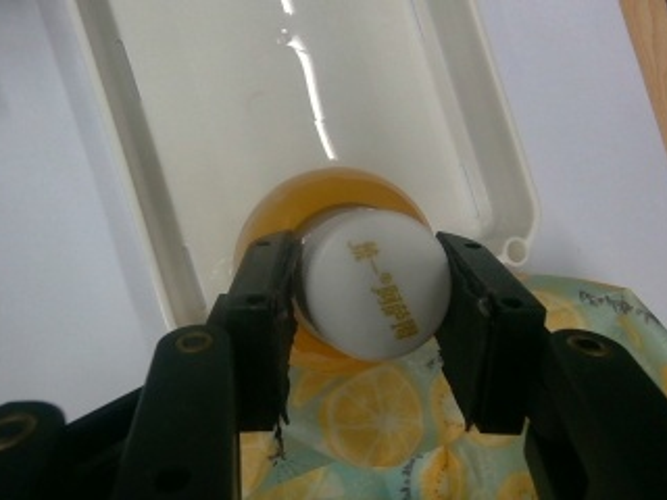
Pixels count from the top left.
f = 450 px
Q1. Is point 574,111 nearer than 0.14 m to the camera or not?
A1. no

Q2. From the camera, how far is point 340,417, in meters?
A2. 0.180 m

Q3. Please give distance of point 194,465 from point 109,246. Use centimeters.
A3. 21.0 cm

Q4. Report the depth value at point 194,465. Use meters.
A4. 0.048 m

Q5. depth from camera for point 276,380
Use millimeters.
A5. 76 mm

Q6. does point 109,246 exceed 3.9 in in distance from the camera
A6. yes

